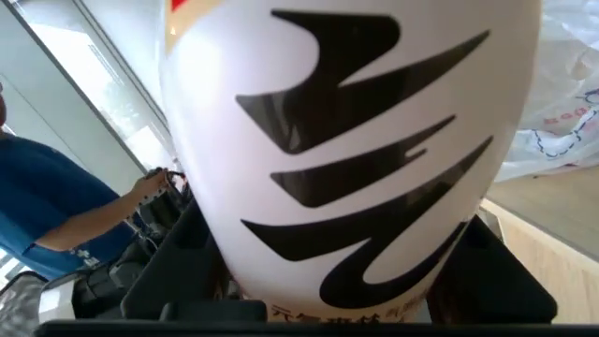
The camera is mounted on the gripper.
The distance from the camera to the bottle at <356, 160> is 2 inches.
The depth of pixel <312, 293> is 3 inches.
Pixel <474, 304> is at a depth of 3 inches.
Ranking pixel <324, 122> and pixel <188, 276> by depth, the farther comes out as pixel <188, 276>.
